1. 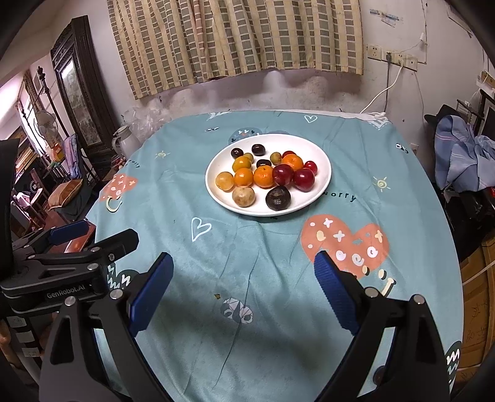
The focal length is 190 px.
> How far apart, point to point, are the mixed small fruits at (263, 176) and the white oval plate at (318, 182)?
Approx. 0.108 meters.
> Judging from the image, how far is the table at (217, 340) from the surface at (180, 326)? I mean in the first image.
Approx. 0.059 meters.
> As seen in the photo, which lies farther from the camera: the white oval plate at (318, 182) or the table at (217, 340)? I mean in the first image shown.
The white oval plate.
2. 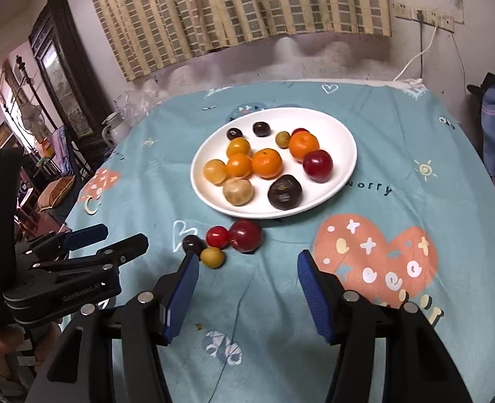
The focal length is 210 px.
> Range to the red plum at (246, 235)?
Approx. 0.233 meters.
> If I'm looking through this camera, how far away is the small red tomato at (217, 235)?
Approx. 0.250 meters.
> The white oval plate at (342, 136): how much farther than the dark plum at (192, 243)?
Approx. 0.048 meters.
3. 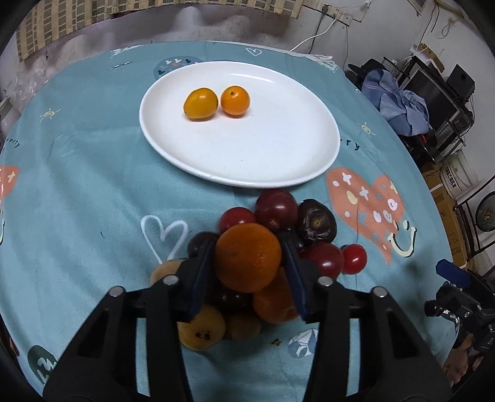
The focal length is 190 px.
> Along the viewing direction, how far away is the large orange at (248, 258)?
Approx. 0.101 meters.
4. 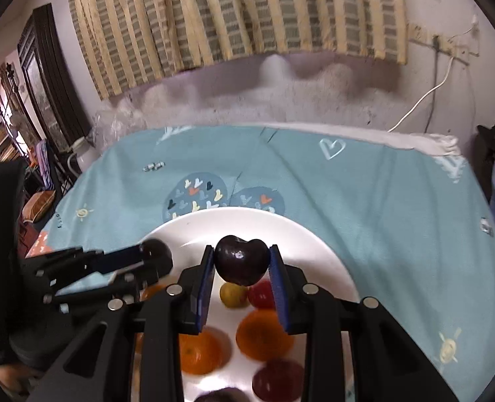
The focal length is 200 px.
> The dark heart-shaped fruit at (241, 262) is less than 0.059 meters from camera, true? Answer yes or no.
No.
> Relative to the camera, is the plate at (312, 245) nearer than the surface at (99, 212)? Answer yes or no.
Yes.
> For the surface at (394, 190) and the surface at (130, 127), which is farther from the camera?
The surface at (130, 127).
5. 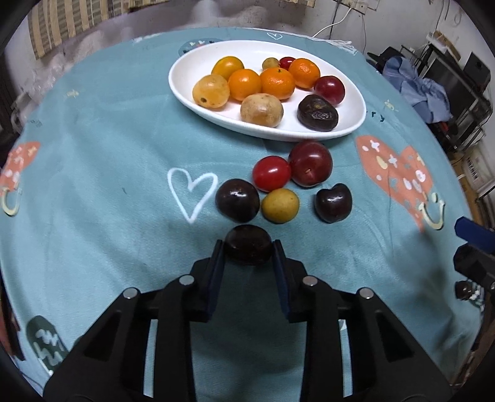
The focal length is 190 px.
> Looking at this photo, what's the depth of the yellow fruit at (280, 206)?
Approx. 0.130 meters.
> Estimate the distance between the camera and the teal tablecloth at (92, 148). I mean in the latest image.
Approx. 0.153 meters.
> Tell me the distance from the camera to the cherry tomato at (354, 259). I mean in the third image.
Approx. 0.154 meters.
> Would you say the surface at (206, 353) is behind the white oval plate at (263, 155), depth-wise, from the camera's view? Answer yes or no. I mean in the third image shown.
No.
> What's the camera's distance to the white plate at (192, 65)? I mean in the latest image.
Approx. 0.210 meters.
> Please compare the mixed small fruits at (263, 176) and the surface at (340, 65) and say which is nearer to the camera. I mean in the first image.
The mixed small fruits at (263, 176).
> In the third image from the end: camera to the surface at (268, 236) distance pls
Approx. 0.110 meters.
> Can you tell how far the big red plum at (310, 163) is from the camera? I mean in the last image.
Approx. 0.140 meters.
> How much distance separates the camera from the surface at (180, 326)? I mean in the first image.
Approx. 0.220 meters.
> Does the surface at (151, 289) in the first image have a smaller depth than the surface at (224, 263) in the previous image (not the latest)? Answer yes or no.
Yes.
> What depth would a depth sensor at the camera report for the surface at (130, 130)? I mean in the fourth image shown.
Approx. 0.972 meters.
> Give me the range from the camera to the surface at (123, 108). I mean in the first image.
Approx. 1.229 meters.
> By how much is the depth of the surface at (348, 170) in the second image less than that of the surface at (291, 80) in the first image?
0.641 meters.
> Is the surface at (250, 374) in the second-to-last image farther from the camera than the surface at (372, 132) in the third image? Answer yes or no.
No.
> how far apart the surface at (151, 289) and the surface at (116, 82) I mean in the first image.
Approx. 1.712 meters.
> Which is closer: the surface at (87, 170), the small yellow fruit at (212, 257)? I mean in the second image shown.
The small yellow fruit at (212, 257).
